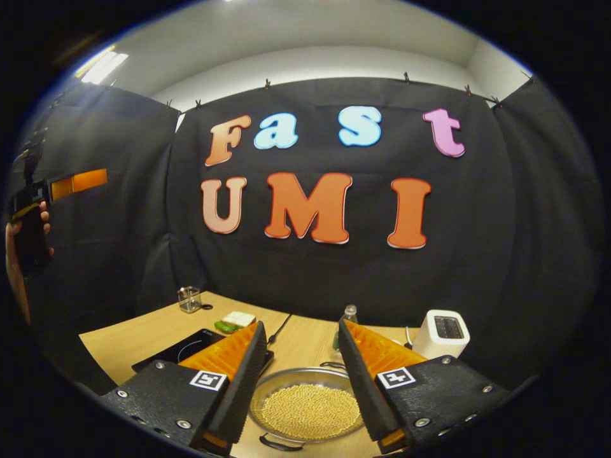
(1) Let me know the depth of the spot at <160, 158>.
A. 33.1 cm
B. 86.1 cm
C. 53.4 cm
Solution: B
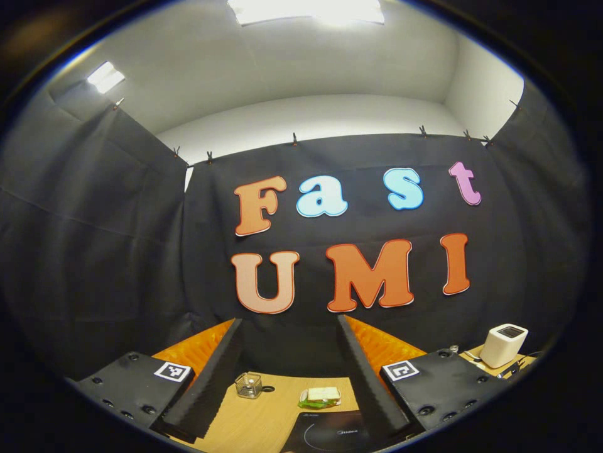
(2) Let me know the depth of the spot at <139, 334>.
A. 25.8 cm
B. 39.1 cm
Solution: B
